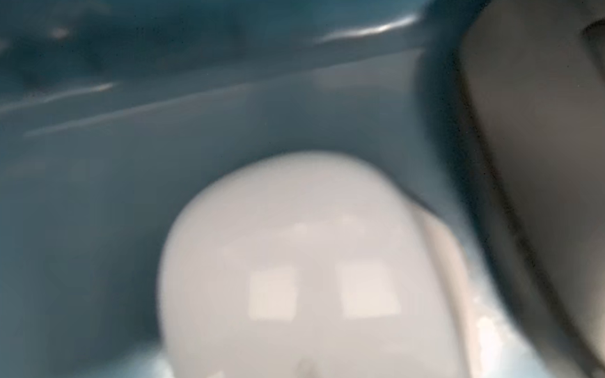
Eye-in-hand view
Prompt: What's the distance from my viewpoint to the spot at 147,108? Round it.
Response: Estimated at 10 centimetres.

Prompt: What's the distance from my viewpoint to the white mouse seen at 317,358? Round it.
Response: Estimated at 8 centimetres.

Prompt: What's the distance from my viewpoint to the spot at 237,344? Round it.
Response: Estimated at 8 centimetres.

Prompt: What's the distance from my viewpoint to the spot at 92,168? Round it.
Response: Estimated at 11 centimetres.

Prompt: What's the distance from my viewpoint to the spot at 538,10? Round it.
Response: Estimated at 9 centimetres.

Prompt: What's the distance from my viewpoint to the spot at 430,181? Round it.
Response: Estimated at 11 centimetres.

